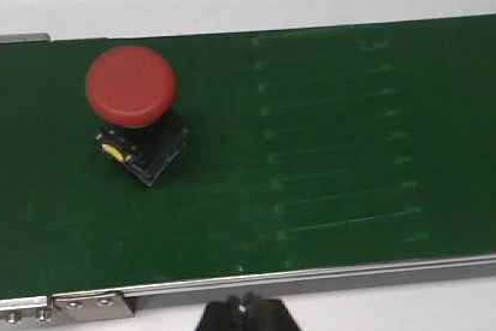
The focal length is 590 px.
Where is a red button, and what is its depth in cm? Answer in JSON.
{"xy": [131, 80], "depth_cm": 25.4}
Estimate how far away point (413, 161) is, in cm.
33.1
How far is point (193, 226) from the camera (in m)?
0.313
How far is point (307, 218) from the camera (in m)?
0.317
